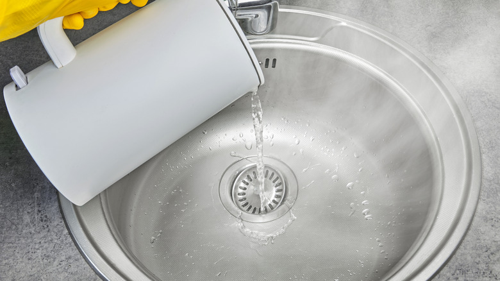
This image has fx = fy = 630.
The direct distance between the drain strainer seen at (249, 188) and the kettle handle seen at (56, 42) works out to 36 centimeters.
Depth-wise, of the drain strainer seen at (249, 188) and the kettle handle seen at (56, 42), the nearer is the kettle handle.
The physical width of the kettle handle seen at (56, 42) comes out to 3 centimeters.
